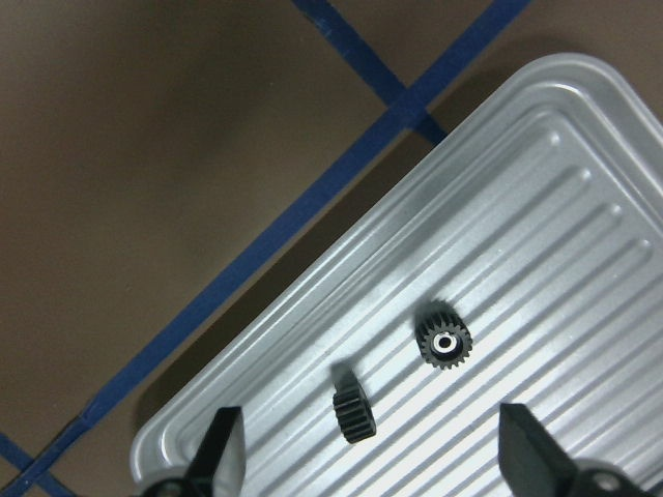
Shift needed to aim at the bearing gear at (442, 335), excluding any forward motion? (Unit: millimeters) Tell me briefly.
The move is 33 millimetres right and 18 millimetres up.
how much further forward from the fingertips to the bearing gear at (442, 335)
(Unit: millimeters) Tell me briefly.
About 39 millimetres along the axis.
